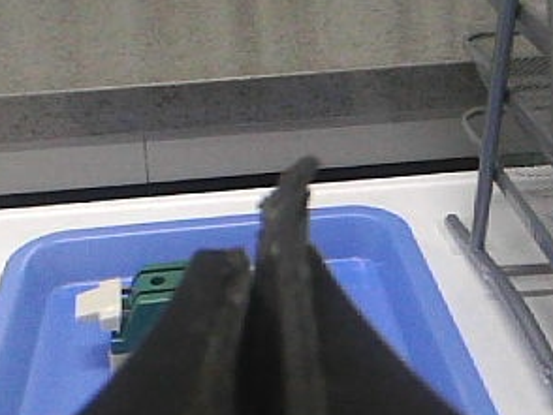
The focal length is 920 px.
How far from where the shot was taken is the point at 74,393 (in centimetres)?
52.6

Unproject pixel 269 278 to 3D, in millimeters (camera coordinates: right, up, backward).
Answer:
(-1, -8, -108)

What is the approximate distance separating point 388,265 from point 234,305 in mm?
507

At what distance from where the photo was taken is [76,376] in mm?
539

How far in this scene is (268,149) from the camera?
0.73 meters

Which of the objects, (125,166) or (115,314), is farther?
(125,166)

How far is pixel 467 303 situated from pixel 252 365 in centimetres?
49.8

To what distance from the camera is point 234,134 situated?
71.8cm

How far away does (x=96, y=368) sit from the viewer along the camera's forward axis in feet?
1.79

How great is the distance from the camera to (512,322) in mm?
571

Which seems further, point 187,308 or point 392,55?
point 392,55

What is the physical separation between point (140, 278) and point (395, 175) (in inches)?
11.13

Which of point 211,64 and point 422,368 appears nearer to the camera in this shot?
point 422,368

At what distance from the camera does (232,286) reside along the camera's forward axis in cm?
10.7

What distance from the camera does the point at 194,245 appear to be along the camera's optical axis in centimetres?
62.5

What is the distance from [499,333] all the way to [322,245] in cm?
13.1

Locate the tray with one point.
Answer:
(25, 378)

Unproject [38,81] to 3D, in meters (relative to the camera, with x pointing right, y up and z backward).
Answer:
(-0.184, 0.097, -0.703)
